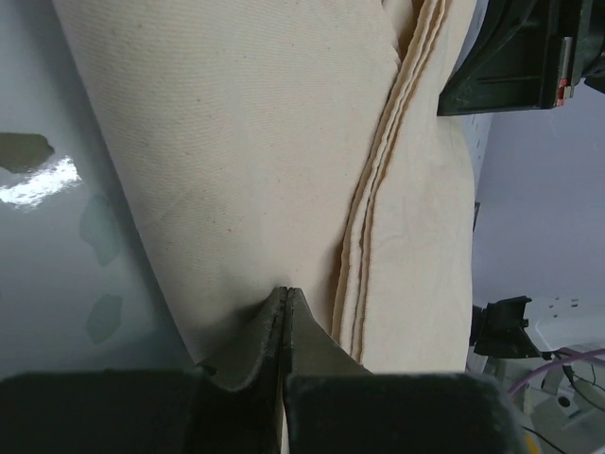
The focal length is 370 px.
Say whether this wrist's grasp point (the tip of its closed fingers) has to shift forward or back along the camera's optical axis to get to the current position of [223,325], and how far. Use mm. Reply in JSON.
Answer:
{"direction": "back", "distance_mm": 33}

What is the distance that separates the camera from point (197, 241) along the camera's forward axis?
9.7 centimetres

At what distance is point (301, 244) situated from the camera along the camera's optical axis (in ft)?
0.493

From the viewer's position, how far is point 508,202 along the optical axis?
2.481ft

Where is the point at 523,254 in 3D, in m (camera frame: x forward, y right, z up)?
(0.798, 0.469, -0.054)

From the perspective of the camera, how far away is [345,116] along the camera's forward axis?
0.504 ft

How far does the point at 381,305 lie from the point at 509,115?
62.6cm

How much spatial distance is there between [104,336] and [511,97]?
317 mm

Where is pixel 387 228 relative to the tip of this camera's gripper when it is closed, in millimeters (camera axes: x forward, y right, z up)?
(46, 50, 25)

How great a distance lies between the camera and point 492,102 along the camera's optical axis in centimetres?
28.7

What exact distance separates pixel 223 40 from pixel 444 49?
0.581 ft

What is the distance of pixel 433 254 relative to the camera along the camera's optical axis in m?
0.247

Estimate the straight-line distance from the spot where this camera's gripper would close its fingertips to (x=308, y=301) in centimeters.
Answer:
2.3

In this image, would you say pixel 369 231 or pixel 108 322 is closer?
pixel 108 322

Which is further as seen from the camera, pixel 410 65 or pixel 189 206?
pixel 410 65

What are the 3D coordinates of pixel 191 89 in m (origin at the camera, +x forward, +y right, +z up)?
(0.081, -0.026, 0.031)

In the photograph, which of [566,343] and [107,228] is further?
[566,343]

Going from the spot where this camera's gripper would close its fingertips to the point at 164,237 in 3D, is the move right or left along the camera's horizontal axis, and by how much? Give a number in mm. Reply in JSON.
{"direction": "left", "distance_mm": 27}

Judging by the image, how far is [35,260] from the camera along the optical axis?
2.81 inches

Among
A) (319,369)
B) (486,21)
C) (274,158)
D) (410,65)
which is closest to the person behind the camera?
(319,369)

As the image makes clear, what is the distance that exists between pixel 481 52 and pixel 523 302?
41.7 centimetres

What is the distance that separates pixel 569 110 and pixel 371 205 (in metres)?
0.623

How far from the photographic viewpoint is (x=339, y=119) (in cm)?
15.0

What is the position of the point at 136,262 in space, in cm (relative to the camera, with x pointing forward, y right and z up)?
(9.2, -4.3, -0.8)

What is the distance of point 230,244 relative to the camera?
4.22 inches

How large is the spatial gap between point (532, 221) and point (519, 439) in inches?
33.31

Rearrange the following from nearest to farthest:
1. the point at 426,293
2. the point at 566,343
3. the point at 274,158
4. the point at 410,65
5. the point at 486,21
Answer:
the point at 274,158 < the point at 410,65 < the point at 426,293 < the point at 486,21 < the point at 566,343
